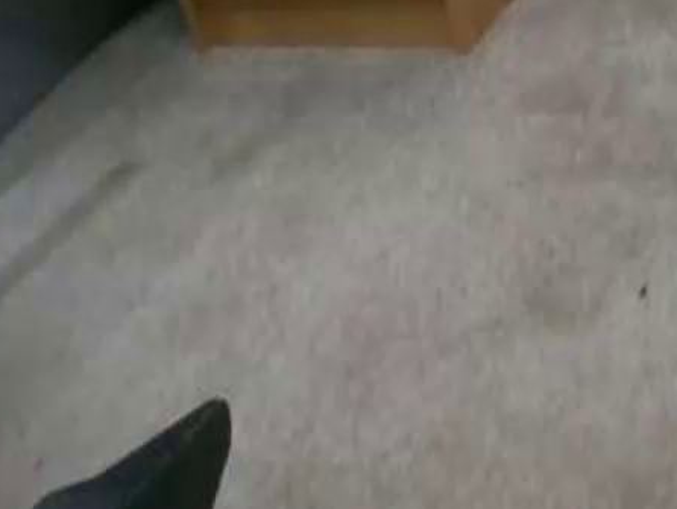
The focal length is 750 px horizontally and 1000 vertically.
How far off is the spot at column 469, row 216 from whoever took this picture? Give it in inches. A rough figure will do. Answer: 22
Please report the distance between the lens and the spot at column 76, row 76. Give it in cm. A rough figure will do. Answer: 104
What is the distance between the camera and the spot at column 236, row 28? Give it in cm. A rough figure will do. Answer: 95
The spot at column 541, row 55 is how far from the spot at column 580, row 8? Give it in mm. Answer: 86
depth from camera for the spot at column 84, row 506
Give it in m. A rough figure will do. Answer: 0.10
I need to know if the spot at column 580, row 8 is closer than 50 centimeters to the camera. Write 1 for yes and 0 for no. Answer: 0
